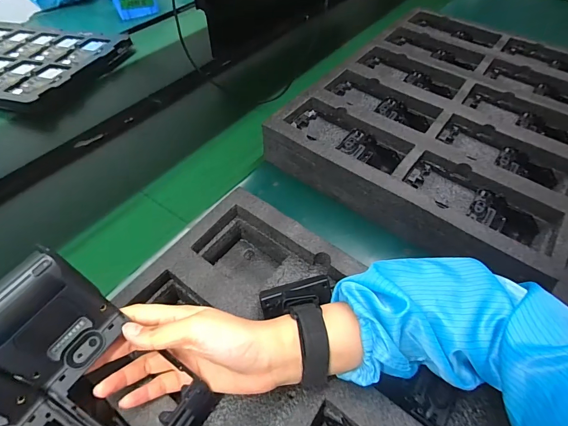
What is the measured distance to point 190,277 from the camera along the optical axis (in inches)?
15.18

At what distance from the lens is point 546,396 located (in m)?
0.264

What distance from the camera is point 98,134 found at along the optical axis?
66.1 centimetres

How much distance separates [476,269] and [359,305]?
126mm

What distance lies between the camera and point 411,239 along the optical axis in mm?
505

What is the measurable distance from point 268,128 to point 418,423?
1.379 feet

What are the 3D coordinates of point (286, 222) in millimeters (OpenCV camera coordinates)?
(3, 12, 437)

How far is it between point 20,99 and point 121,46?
10.43 inches

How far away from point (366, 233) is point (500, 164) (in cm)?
23.3

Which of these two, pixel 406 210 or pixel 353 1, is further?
pixel 353 1

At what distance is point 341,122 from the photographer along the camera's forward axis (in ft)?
1.904

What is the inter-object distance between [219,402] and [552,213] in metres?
0.466

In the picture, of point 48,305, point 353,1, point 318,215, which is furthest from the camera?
point 353,1

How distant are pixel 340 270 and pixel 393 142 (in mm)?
263

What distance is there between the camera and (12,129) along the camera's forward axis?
73.1 centimetres

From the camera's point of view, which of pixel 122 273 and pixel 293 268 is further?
pixel 122 273

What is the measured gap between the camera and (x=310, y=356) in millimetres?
290

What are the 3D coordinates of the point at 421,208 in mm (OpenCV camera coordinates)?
(178, -6, 457)

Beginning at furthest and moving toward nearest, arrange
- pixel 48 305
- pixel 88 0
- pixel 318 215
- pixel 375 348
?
pixel 88 0 → pixel 318 215 → pixel 375 348 → pixel 48 305

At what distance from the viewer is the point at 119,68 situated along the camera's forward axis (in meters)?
0.863

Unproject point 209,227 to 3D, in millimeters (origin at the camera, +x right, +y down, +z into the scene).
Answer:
(-89, 17, 428)

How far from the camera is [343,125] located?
57.9cm

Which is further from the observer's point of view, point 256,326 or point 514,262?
point 514,262
